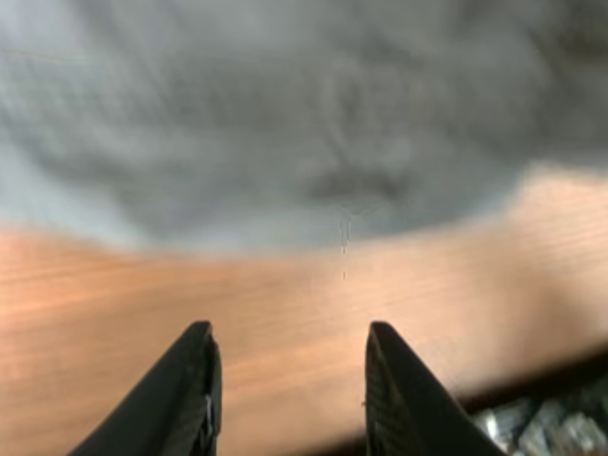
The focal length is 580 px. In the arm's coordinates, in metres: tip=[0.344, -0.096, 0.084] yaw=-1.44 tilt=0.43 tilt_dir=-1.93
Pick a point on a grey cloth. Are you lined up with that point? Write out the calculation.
Grey cloth: at (138, 34)
Where the gripper would land: (167, 68)
Offset right in the image ~ -0.006 m
Offset up in the image ~ 0.012 m
Image right, in the arm's axes = (cos(yaw), sin(yaw)) = (cos(-1.44), sin(-1.44)) = (0.130, -0.991)
Image up, in the arm's axes = (-sin(yaw), cos(yaw)) = (0.991, 0.130)
Move = offset right * image right + offset up * image up = -0.006 * (0.130, -0.991) + 0.012 * (0.991, 0.130) = (0.011, 0.008) m
New position = tip + move = (0.344, -0.096) + (0.011, 0.008) = (0.355, -0.088) m
Length of the move = sqrt(0.011**2 + 0.008**2) = 0.014 m
Lined up (within 0.02 m)? 0.014 < 0.02, so yes
